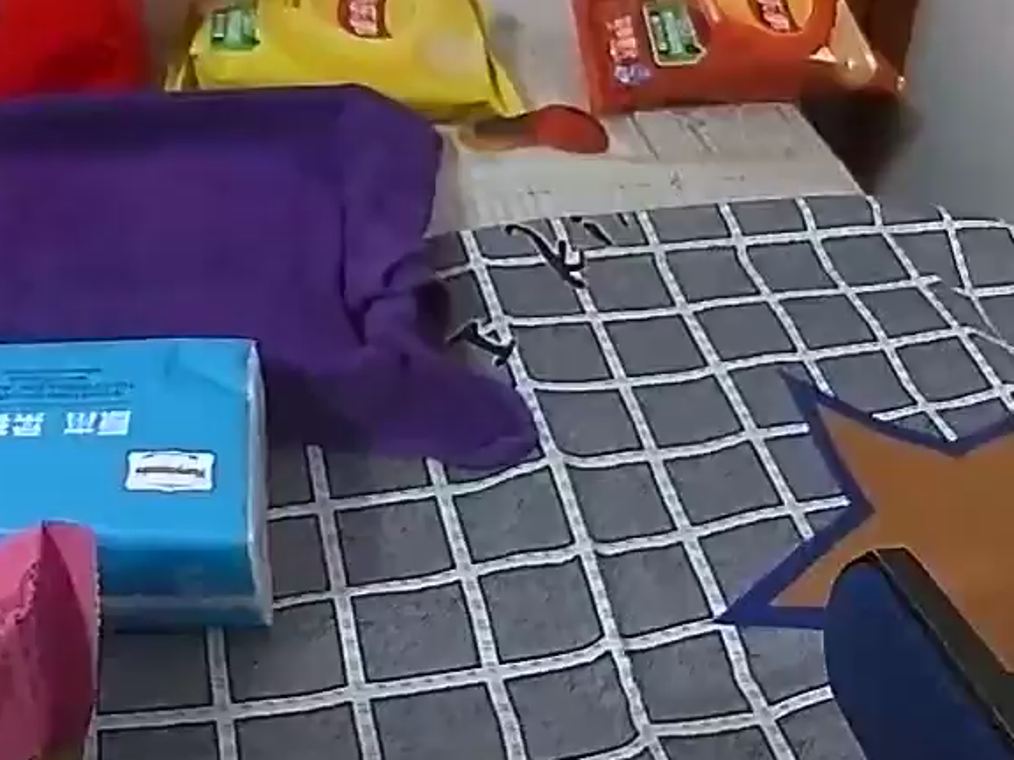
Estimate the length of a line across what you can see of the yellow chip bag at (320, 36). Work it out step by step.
Real size ≈ 17.2 cm
Edges: (195, 22), (496, 57)
Apparent size = √((496 - 195)² + (57 - 22)²) = 303 px
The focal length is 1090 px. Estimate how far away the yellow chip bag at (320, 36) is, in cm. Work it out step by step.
Distance from the camera = focal length · real size / apparent size = 1090 · 17.2 / 303 = 61.9 cm
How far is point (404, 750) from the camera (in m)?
0.310
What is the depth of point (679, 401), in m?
0.429
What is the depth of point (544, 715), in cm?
31.7
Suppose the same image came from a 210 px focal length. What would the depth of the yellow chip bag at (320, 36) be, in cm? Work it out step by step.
Distance from the camera = focal length · real size / apparent size = 210 · 17.2 / 303 = 11.9 cm
